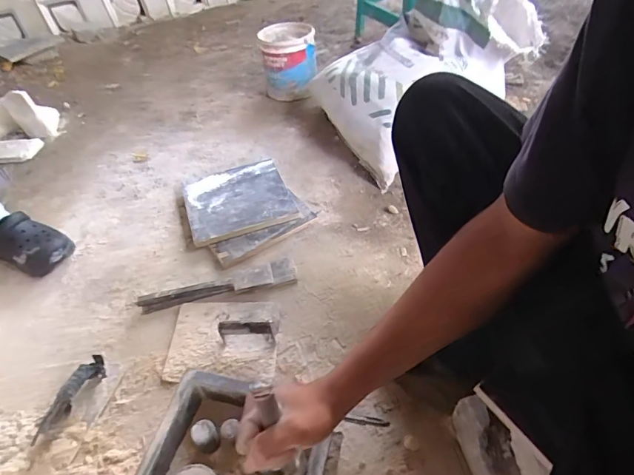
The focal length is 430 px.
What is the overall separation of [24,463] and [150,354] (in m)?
0.241

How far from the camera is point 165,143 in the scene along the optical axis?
4.240 feet

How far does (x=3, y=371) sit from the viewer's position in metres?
0.807

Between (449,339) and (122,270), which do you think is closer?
(449,339)

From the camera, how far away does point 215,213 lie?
40.28 inches

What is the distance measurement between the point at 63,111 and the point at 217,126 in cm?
57.6

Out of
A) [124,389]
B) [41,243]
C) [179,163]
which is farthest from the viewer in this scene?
[179,163]

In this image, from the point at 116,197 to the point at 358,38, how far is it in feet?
3.939

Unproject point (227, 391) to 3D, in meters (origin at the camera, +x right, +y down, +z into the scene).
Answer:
(-0.132, 0.227, 0.636)

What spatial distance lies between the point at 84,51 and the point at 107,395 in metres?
1.655

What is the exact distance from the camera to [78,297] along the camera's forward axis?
0.914m

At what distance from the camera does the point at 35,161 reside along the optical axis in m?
1.290

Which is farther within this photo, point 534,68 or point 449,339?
point 534,68

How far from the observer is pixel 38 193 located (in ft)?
3.843

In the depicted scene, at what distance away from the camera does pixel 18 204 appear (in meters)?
1.139

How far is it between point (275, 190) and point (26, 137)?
0.889 meters

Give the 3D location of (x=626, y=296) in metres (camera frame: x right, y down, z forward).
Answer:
(0.245, 0.046, 0.340)

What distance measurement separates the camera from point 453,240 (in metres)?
0.442

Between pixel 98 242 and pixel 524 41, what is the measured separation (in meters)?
1.189

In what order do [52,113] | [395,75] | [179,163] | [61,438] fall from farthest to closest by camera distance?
[52,113] → [179,163] → [395,75] → [61,438]

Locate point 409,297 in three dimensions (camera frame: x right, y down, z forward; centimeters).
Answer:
(9.6, 6.1, 44.4)

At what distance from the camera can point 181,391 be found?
63.3 cm

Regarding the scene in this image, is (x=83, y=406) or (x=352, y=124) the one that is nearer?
(x=83, y=406)
